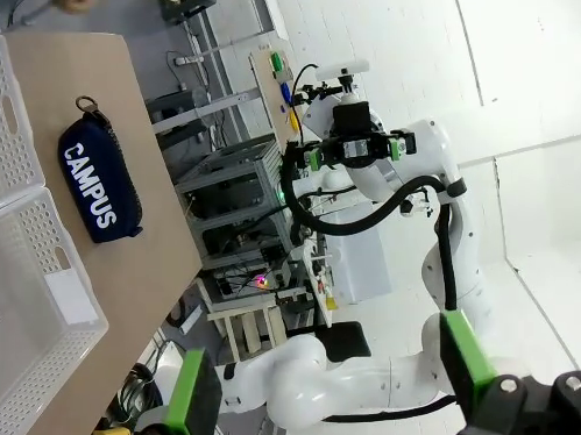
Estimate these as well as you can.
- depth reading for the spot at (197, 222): 2.5 m
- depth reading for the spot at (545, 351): 3.0 m
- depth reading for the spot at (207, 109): 2.2 m
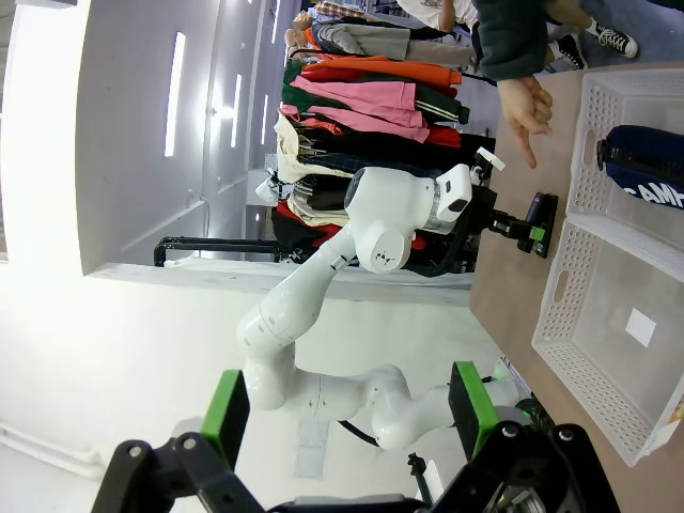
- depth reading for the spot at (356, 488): 2.4 m
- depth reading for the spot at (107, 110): 1.8 m
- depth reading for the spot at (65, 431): 1.9 m
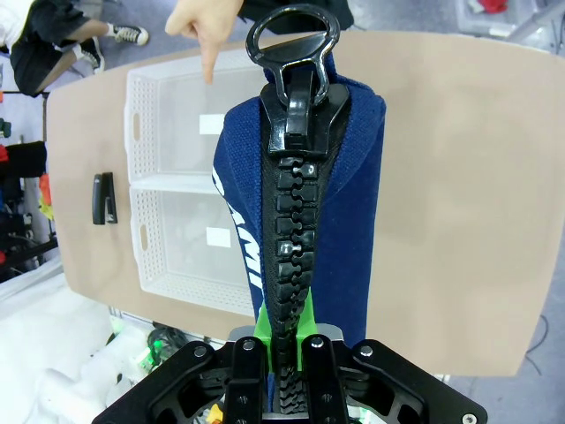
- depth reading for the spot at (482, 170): 0.4 m
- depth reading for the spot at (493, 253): 0.4 m
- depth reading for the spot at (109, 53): 1.6 m
